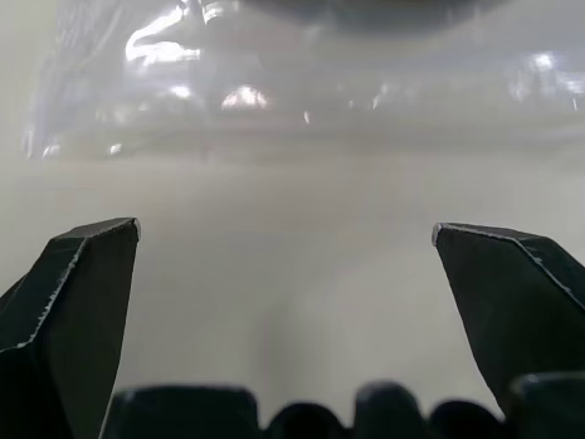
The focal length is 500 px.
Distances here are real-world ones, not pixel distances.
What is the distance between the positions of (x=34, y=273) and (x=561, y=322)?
70 mm

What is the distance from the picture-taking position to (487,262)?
0.278ft

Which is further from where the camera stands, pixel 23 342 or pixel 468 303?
pixel 468 303

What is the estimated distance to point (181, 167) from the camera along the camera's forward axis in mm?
183

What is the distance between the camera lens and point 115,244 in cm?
8.3

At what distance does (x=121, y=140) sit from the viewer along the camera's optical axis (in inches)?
7.34

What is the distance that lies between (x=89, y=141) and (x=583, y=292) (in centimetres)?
17.0

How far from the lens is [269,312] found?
0.491 ft

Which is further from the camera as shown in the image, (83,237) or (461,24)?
(461,24)

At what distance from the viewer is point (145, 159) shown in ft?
0.603

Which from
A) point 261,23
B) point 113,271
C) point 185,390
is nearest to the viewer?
point 185,390

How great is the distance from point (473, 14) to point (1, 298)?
0.213m

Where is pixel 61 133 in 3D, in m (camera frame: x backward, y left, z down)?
(-0.187, 0.091, -0.034)

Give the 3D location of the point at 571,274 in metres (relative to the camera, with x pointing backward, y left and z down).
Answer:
(-0.070, -0.038, 0.007)

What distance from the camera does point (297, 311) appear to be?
5.86 inches

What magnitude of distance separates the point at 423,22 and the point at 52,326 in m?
0.199

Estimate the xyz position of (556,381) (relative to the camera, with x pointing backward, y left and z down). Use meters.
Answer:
(-0.054, -0.027, 0.017)

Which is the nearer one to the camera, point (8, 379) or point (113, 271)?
point (8, 379)

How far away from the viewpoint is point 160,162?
184mm

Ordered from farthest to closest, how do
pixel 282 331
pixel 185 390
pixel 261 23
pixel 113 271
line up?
1. pixel 261 23
2. pixel 282 331
3. pixel 113 271
4. pixel 185 390

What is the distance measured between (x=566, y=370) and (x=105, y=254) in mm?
68

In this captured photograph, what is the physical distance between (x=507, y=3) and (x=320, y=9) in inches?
3.12

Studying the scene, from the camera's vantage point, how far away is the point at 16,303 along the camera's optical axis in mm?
59
